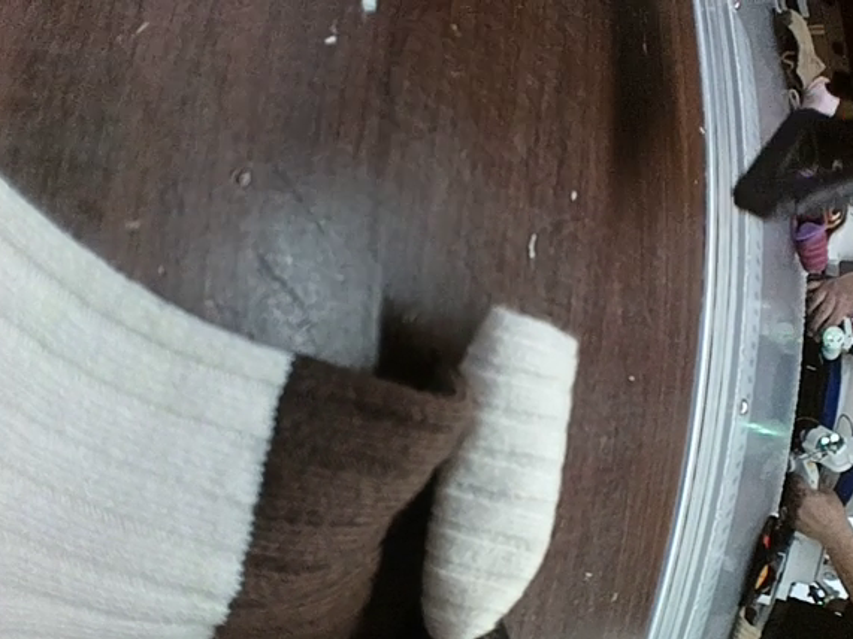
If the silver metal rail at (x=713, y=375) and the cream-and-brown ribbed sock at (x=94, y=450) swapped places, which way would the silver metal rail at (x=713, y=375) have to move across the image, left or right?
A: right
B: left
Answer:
B
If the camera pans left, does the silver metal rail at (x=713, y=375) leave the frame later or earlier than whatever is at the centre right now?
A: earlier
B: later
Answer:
A
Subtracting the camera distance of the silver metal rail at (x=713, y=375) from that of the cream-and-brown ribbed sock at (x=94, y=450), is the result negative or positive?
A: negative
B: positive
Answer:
A
